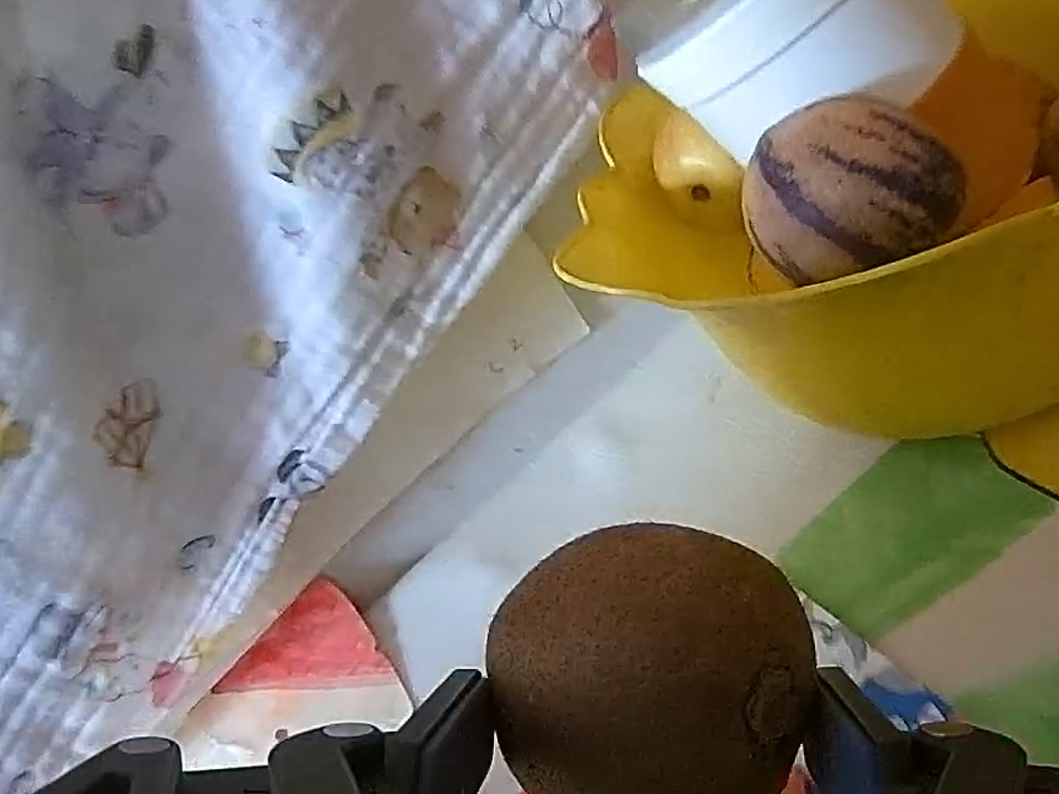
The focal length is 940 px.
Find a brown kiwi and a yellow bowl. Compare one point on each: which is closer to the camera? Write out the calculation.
Brown kiwi: pixel (654, 662), depth ~ 12.0 cm
Yellow bowl: pixel (967, 334), depth ~ 21.7 cm
Compare the depths: 12.0 < 21.7
Answer: brown kiwi
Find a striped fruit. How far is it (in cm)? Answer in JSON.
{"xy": [849, 188], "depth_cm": 18.8}
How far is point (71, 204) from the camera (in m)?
0.260
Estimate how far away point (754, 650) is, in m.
0.122
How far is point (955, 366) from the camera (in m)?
0.229
